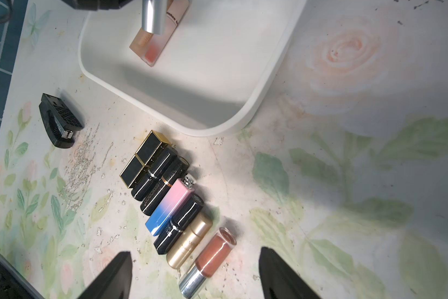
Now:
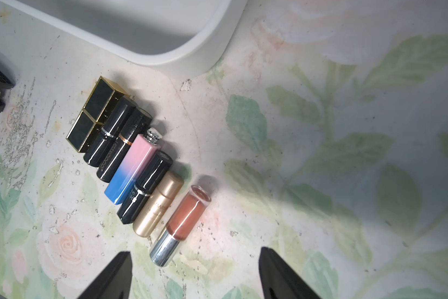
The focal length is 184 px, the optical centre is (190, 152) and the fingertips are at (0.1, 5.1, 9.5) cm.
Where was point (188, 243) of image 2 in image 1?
[214, 281]
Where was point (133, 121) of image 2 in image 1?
[174, 167]
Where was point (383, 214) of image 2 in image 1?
[407, 282]
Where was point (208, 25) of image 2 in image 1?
[245, 106]
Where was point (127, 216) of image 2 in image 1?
[162, 248]
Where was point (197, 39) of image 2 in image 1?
[235, 118]
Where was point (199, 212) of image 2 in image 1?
[225, 253]
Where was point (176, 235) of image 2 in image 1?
[203, 271]
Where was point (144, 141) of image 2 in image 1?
[181, 185]
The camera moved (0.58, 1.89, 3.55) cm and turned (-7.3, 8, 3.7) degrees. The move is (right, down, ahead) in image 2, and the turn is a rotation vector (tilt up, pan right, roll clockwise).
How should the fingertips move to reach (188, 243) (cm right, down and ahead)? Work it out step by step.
In image 1: (214, 281)
Lens distortion: small
Corrected for the turn = (214, 281) rotated by (7.3, -8, -3.7) degrees = (194, 247)
Disparity in x = 194 - 188 = 6 px, too small to triangulate
Estimated depth ≈ 18.1 cm
Right of the camera ≈ -0.2 cm
Down from the camera ≈ 8.4 cm
From the fingertips = (right, down, depth) - fingertips = (-0.2, 8.4, 18.1) - (0.1, 5.1, 9.5) = (-0.3, 3.3, 8.6) cm
Between the fingers? no
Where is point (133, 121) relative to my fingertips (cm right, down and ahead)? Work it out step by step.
In image 1: (174, 167)
Lens distortion: small, but non-square pixels can throw off triangulation
Estimated depth ≈ 17.6 cm
Right of the camera ≈ -5.5 cm
Down from the camera ≈ -2.8 cm
From the fingertips = (right, down, depth) - fingertips = (-5.5, -2.8, 17.6) - (0.1, 5.1, 9.5) = (-5.6, -7.9, 8.1) cm
Between the fingers? no
